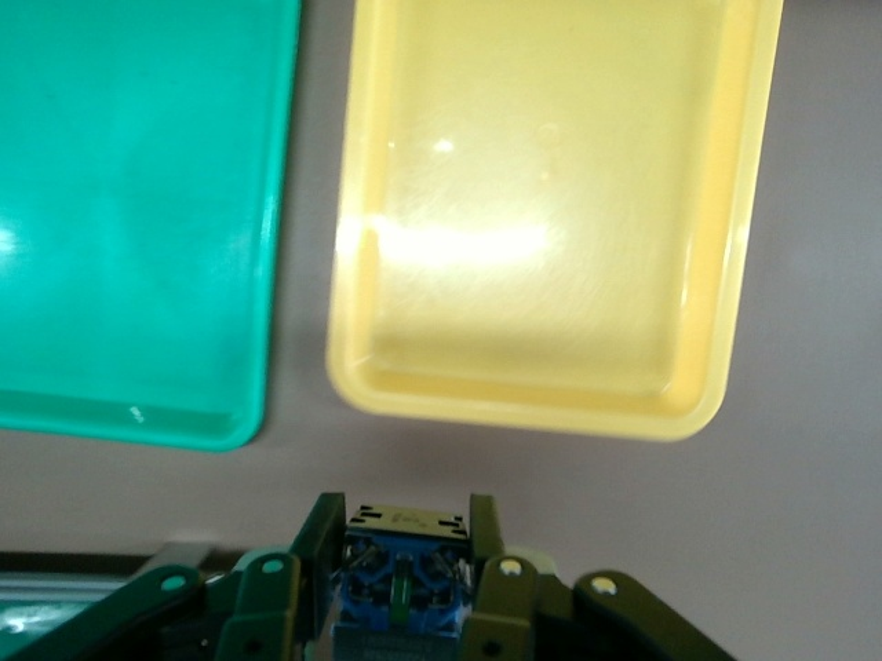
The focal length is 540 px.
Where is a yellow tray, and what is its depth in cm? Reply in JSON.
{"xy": [553, 154], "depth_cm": 36.5}
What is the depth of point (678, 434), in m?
0.362
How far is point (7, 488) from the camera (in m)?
0.381
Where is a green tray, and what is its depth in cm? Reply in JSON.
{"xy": [145, 109], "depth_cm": 36.0}
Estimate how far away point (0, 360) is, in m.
0.372
